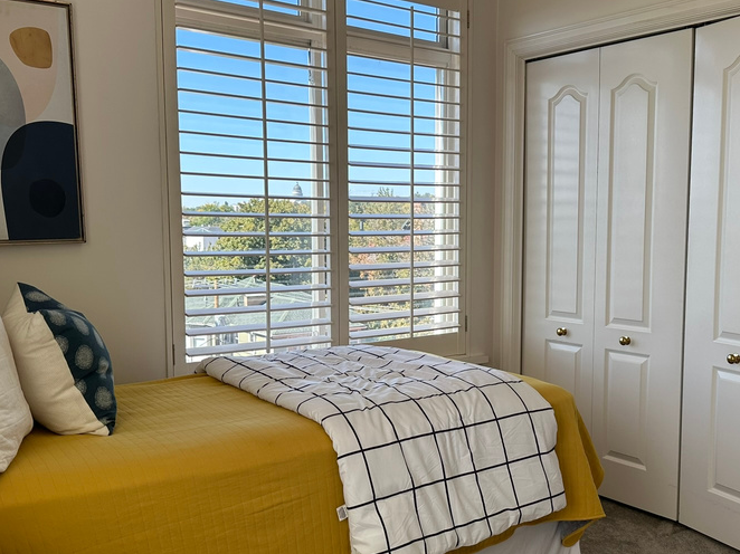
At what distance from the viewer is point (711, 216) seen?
289 centimetres

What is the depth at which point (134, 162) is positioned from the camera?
283 centimetres

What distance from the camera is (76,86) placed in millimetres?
2709

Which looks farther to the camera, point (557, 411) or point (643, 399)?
point (643, 399)

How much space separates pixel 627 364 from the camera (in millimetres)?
3248

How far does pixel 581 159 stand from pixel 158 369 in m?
1.91

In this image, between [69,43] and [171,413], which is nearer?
[171,413]

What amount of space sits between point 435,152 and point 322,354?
3.99ft

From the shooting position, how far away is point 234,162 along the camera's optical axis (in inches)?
118

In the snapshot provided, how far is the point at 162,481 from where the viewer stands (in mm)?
1711

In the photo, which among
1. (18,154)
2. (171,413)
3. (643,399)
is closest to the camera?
(171,413)

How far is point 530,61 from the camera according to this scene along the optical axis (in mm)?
3632

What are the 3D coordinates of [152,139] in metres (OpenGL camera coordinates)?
(-0.74, 0.47, -2.86)

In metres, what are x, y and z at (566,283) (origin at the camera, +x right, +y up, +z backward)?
(0.86, -0.03, -3.48)

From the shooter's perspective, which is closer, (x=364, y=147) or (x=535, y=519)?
(x=535, y=519)

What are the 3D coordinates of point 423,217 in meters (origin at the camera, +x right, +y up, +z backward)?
(0.23, 0.26, -3.51)

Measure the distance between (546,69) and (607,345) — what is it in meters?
1.25

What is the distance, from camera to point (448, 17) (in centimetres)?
359

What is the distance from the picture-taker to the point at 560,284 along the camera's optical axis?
3.51 meters

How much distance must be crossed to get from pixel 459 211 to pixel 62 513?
2.41 meters

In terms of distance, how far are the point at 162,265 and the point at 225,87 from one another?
0.68 meters

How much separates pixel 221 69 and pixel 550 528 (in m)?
1.94

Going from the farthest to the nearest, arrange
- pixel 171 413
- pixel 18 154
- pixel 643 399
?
pixel 643 399, pixel 18 154, pixel 171 413
